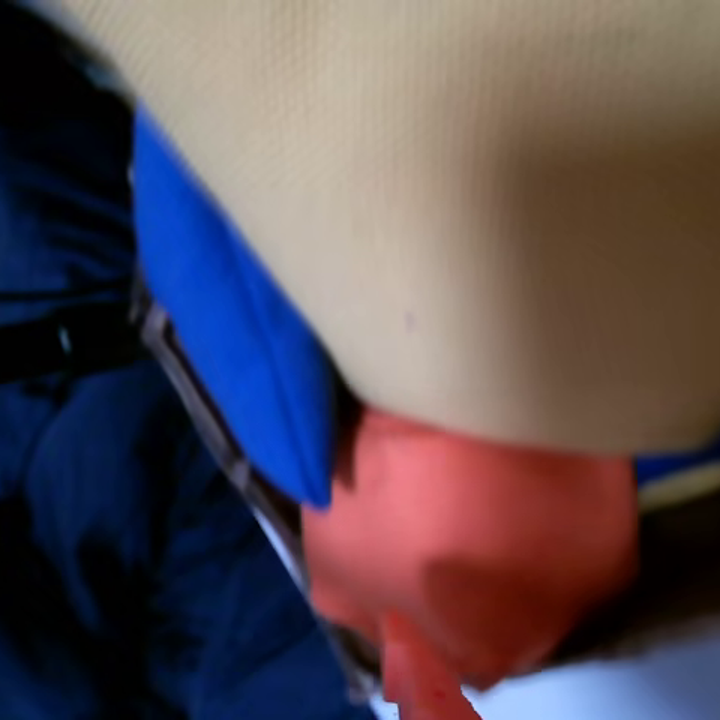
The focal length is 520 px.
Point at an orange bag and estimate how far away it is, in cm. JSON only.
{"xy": [470, 555], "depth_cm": 9.6}
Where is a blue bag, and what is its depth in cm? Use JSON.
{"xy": [237, 360], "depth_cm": 10.5}
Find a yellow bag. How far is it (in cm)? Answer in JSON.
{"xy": [500, 210], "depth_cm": 6.5}
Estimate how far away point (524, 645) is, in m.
0.097
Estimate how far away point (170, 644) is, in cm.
42.1
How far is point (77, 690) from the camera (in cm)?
40.7
